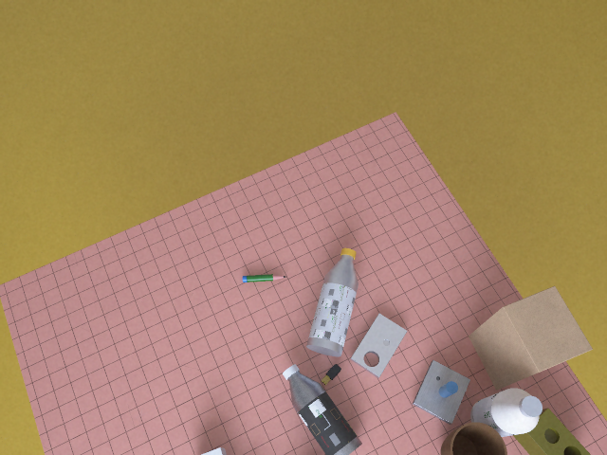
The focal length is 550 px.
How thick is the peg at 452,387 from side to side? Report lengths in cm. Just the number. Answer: 2.1
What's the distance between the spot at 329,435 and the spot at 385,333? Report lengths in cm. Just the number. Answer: 22.2
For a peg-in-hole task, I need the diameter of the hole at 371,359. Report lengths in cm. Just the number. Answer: 3.0
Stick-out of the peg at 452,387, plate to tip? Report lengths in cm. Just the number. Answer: 6.2
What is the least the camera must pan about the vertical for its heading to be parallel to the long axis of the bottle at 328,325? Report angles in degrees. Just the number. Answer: 17
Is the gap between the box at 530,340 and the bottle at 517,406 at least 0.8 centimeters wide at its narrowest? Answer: yes
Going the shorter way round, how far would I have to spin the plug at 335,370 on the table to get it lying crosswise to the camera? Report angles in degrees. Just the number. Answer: 46
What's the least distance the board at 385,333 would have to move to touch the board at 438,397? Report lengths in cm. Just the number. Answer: 6.7
